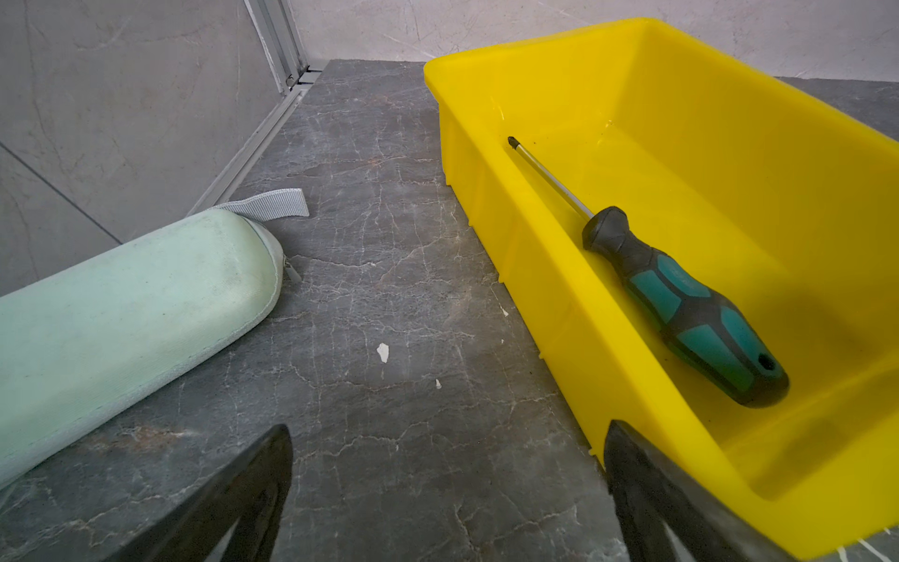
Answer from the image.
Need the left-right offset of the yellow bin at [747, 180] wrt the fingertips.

181 millimeters to the right.

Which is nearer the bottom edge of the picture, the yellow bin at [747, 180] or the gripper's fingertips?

The gripper's fingertips.

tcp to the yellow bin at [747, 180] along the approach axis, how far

127 millimeters.

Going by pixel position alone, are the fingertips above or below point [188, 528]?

Above.

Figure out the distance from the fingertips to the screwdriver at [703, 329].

121 millimeters.

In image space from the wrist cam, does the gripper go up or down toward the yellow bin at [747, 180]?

Up.

